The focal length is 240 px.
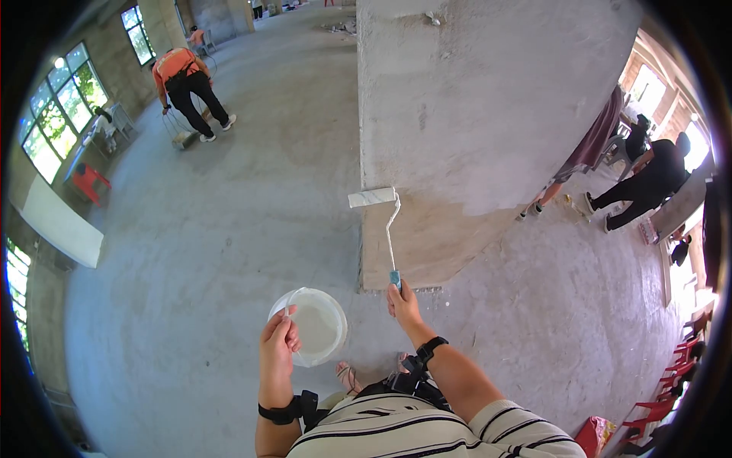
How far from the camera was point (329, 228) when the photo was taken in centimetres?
164.7

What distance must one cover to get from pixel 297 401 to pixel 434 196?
1.716 feet

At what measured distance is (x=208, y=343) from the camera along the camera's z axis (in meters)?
1.252

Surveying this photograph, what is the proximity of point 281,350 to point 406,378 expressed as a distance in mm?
260

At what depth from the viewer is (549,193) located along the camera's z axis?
1.565 meters

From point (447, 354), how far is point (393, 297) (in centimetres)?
17.5

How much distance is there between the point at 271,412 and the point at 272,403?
0.020 meters

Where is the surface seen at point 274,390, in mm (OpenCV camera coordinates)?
(-146, 253, 297)

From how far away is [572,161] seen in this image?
3.266 feet

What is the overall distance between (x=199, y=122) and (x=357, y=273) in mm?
2408

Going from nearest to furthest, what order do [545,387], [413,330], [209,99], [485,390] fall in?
[485,390], [413,330], [545,387], [209,99]

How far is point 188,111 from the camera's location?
174.6 centimetres

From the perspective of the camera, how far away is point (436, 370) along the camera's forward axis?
1.263ft

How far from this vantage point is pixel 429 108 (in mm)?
324

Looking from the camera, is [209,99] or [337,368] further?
[209,99]

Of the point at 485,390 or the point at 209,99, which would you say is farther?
the point at 209,99

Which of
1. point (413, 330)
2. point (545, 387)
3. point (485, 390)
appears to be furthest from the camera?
point (545, 387)

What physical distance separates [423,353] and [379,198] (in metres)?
0.341

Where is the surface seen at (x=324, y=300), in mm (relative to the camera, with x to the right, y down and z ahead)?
(-93, 154, 524)

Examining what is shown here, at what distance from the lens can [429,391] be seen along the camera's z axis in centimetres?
45.1

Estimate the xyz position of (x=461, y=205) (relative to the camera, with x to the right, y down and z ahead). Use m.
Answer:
(0.257, -0.074, 0.585)

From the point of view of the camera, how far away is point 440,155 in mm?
422
